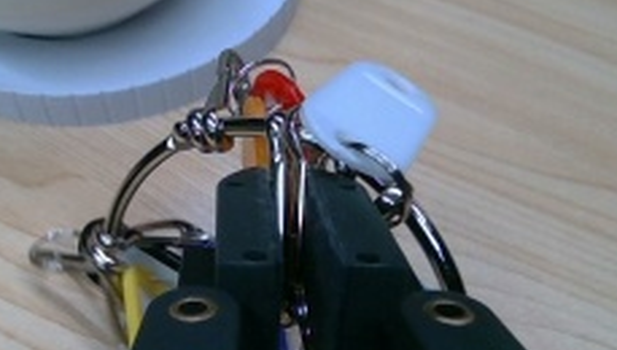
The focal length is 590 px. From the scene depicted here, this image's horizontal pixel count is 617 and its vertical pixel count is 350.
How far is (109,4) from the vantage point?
0.177m

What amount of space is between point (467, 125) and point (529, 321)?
73mm

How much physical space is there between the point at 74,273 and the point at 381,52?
140mm

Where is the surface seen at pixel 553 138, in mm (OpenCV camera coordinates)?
(83, -12, 214)

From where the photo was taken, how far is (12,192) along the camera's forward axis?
0.180 metres

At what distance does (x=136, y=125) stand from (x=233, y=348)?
150mm

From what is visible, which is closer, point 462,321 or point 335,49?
point 462,321

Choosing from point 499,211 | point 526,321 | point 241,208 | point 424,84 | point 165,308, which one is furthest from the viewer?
point 424,84

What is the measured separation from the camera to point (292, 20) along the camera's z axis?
24.0 cm

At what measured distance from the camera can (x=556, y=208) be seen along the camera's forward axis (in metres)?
0.196

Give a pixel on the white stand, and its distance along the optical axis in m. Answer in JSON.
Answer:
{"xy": [114, 60], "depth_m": 0.200}

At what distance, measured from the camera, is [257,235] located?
8.7 cm

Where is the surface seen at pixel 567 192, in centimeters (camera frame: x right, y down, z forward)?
(8.3, 0.6, 20.0)

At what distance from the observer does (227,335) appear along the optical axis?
0.067 meters

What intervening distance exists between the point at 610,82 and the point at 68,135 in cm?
19.9

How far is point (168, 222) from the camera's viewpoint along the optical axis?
168 millimetres

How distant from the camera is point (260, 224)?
90 mm

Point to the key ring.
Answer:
[281, 165]

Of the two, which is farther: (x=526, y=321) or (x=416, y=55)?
(x=416, y=55)
